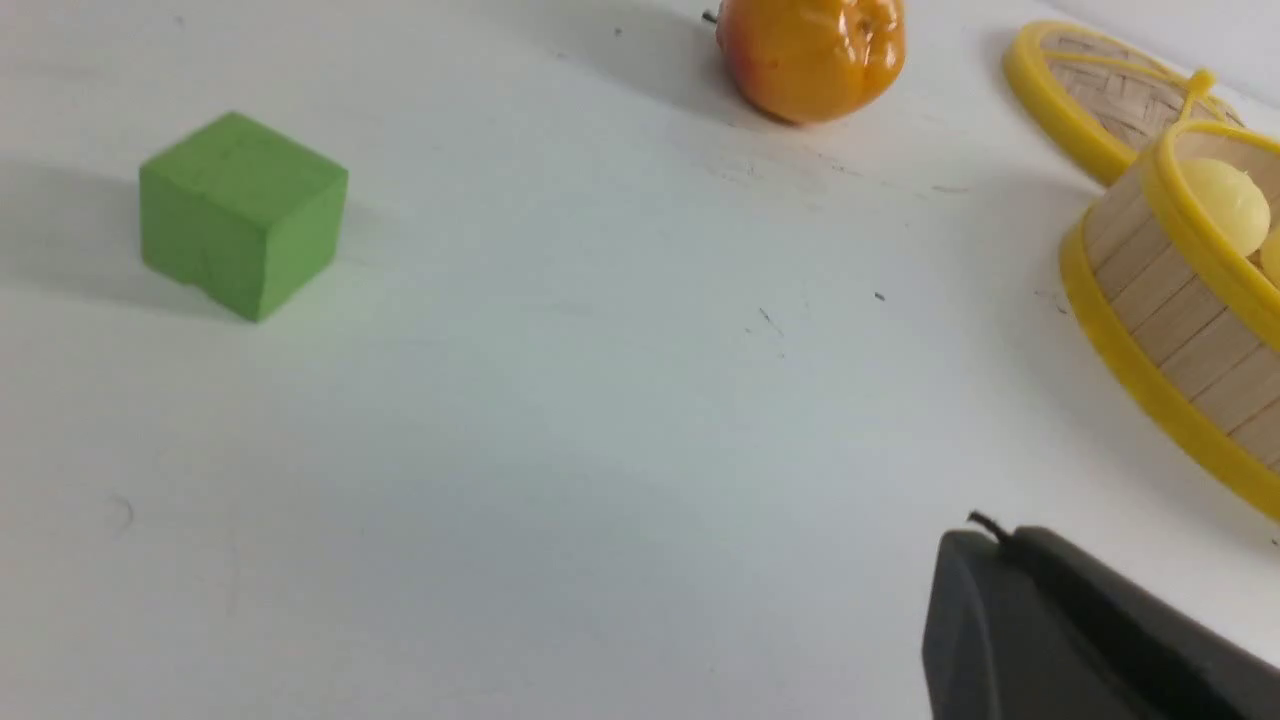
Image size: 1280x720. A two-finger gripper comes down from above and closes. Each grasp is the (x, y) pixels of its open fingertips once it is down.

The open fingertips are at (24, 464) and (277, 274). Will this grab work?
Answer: No

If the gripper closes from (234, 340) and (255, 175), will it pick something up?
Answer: Yes

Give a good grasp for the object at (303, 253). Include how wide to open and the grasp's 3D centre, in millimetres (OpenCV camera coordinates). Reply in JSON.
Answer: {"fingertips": [[59, 277], [384, 215]], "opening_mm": 86, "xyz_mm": [-109, -35, 245]}

